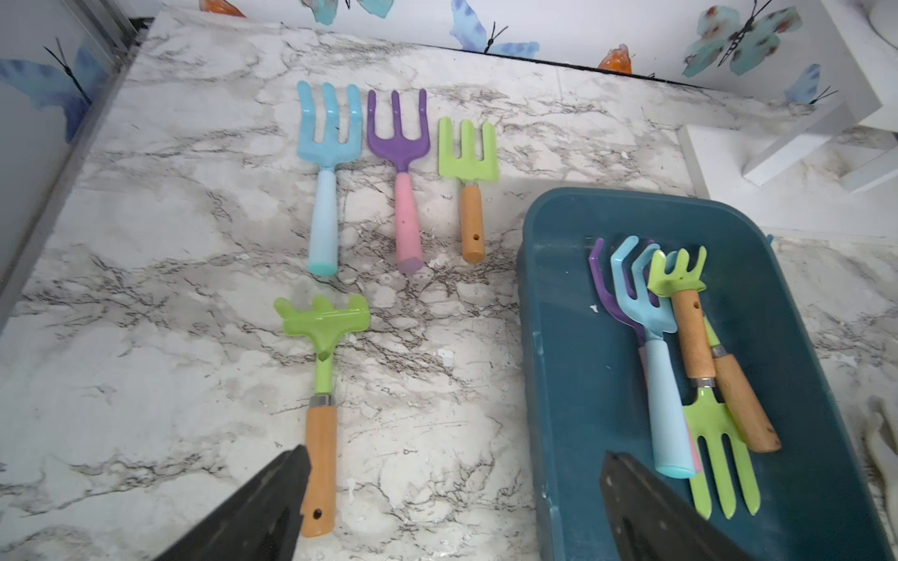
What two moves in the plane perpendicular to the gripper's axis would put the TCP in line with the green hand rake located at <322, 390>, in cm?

Left by 10.6 centimeters; down by 9.7 centimeters.

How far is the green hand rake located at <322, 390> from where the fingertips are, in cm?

~19.3 centimeters.

